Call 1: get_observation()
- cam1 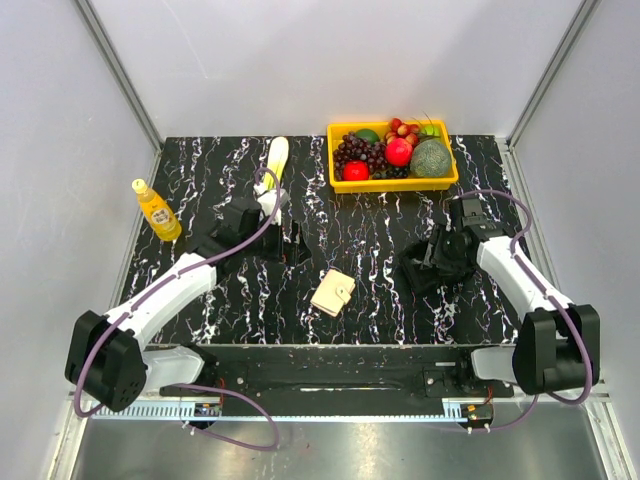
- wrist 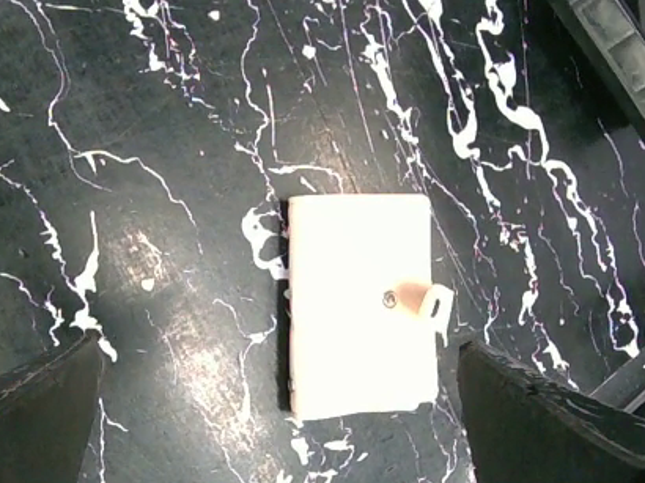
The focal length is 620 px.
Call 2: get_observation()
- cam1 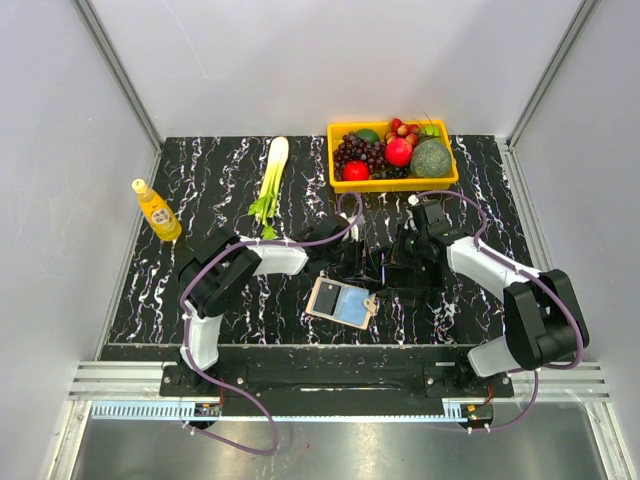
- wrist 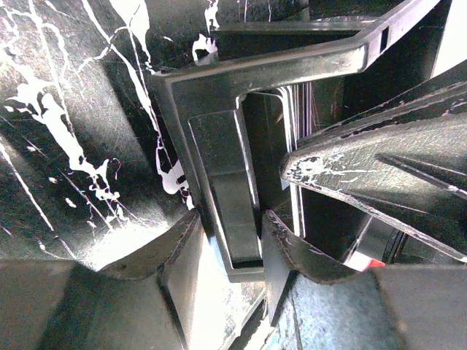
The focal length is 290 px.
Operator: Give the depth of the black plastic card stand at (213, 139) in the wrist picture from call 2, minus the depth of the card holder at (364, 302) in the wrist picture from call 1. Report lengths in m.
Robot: -0.191 metres
